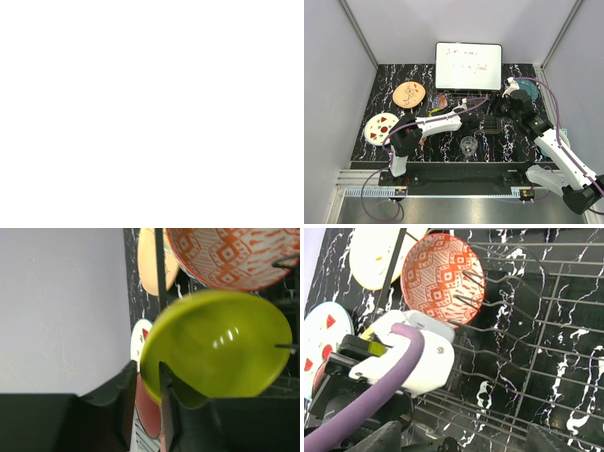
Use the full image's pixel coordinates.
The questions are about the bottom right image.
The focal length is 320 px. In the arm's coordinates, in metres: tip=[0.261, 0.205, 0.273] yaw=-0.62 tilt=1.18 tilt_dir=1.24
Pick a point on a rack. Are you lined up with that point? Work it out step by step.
Rack: at (592, 336)
Spot straight below the gripper: (595, 445)
Offset right in the image ≈ 0.010 m
Offset up in the image ≈ 0.126 m
Image right, in the arm's axes = (cos(yaw), sin(yaw)) = (cos(-0.62), sin(-0.62)) = (0.814, -0.581)
Image up, in the arm's axes = (-sin(yaw), cos(yaw)) = (0.581, 0.814)
Move = offset right * image right + offset up * image up = 0.010 * (0.814, -0.581) + 0.126 * (0.581, 0.814) = (0.081, 0.097) m
New position = tip + move = (0.261, 0.205) + (0.081, 0.097) = (0.342, 0.302) m
Distance to move = sqrt(0.081^2 + 0.097^2) = 0.126 m
Lined up (within 0.02 m)? 0.126 >= 0.02, so no
